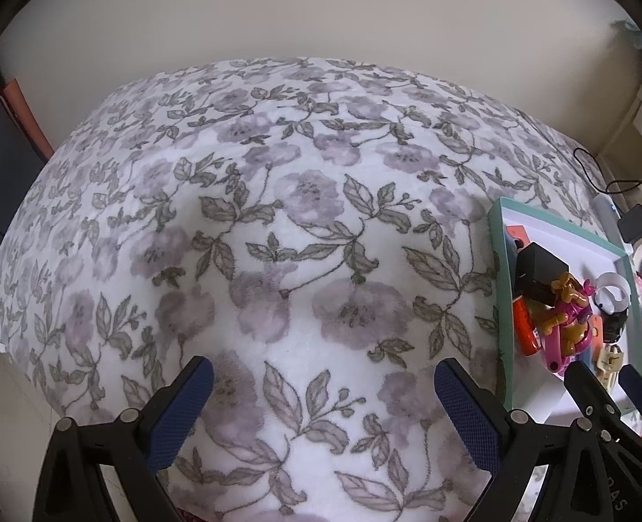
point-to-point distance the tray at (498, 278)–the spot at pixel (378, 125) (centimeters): 23.1
